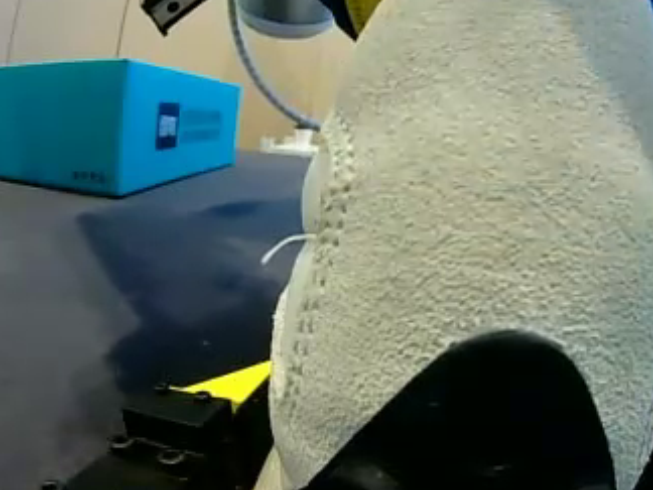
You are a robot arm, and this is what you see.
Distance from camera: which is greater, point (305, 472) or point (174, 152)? Point (174, 152) is the more distant one.
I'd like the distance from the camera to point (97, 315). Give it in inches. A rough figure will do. The camera is 7 inches from point (97, 315).
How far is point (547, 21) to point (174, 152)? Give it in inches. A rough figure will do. 21 inches
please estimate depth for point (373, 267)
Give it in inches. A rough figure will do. Point (373, 267) sits about 2 inches away.
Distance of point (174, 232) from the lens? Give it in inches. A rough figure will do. About 13 inches.
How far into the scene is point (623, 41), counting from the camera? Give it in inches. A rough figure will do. The camera is 2 inches from point (623, 41).
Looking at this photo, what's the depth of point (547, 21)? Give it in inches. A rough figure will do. The depth is 2 inches.
